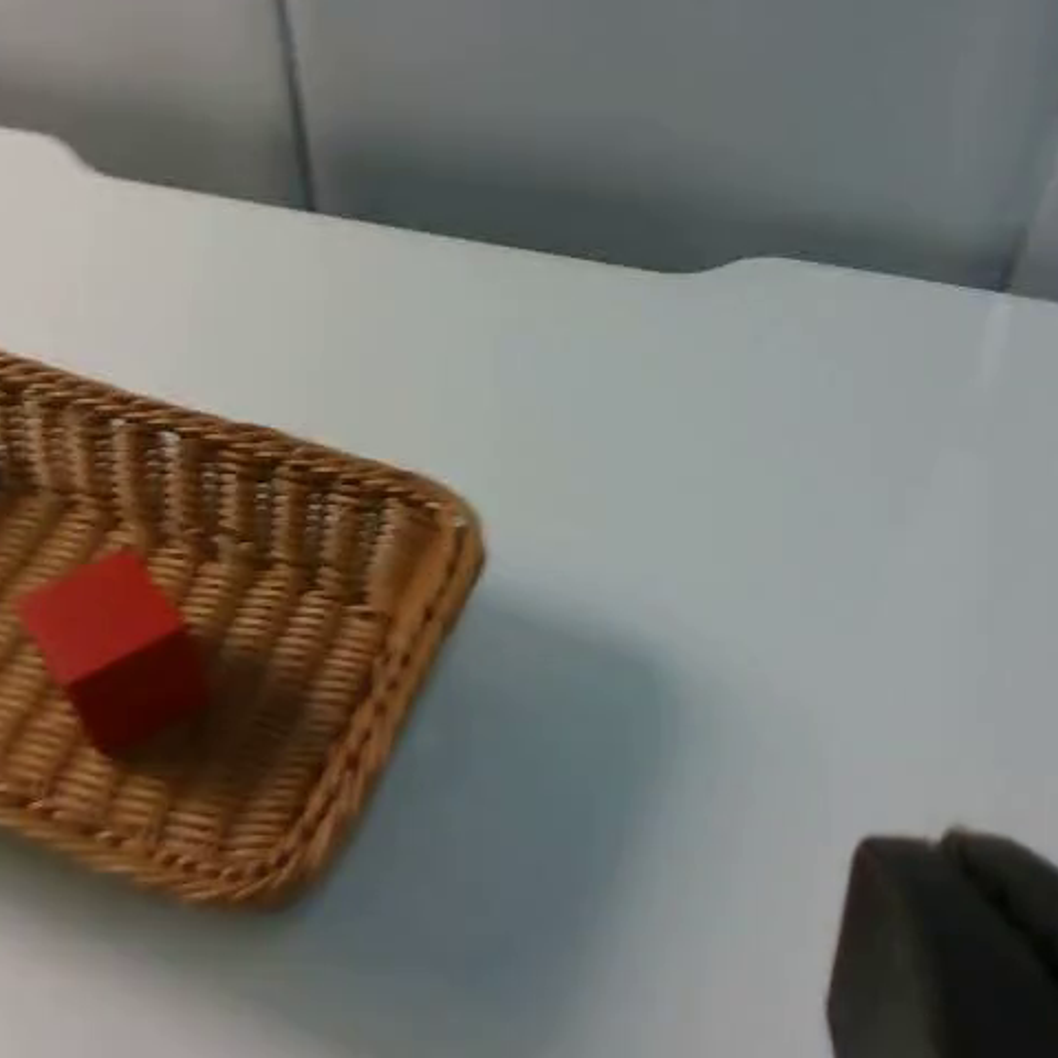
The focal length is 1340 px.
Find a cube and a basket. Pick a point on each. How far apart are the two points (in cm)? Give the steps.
Cube: pixel (111, 642), depth ≈ 50.5 cm
Basket: pixel (386, 662), depth ≈ 48.9 cm
Difference in the image plane ≈ 10.4 cm
Depth difference = 50.5 - 48.9 = 1.6 cm
Total distance = sqrt(difference in the image plane^2 + depth difference^2) = sqrt(10.4^2 + 1.6^2) = 10.5 cm
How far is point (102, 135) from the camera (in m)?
0.873
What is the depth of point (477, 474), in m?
0.635
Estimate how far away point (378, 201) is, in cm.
84.0
